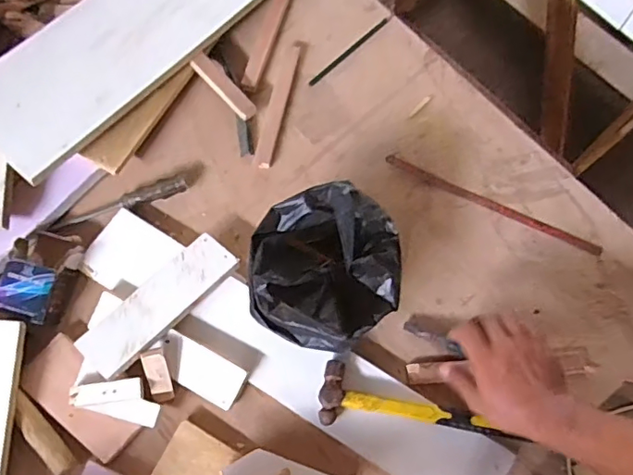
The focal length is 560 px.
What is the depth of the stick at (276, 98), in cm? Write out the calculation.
Endpoints: (294, 41), (256, 167)
Real size ≈ 19.0 cm
Apparent size = √((294 - 256)² + (167 - 41)²) = 132 px
Depth = focal length × real size / apparent size = 560 × 19.0 / 132 = 80.6 cm
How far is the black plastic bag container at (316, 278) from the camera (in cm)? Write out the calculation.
Endpoints: (337, 181), (337, 356)
Real size ≈ 21.1 cm
Apparent size = 356 - 181 = 175 px
Depth = focal length × real size / apparent size = 560 × 21.1 / 175 = 67.5 cm
